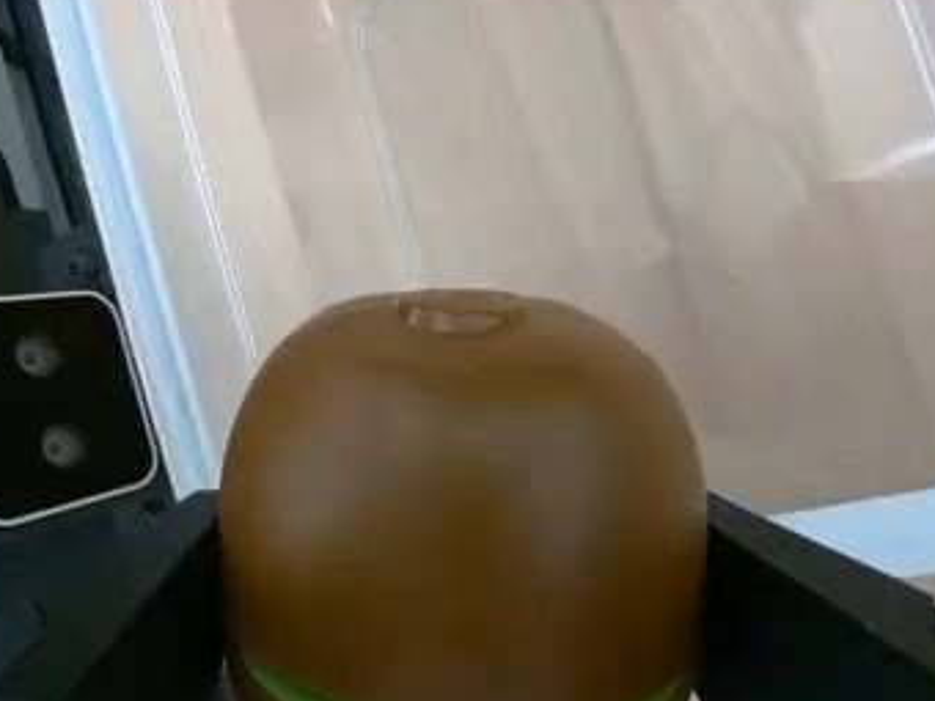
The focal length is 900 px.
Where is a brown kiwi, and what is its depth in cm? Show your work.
Location: (457, 548)
Endpoints: (226, 575), (702, 575)
Size in pixels = 702 − 226 = 476 px
Real size ≈ 4.8 cm
Depth = focal length × real size ÷ size in pixels = 900 × 4.8 ÷ 476 = 9.1 cm
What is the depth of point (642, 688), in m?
0.087
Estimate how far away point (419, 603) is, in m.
0.083
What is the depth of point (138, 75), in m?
0.130
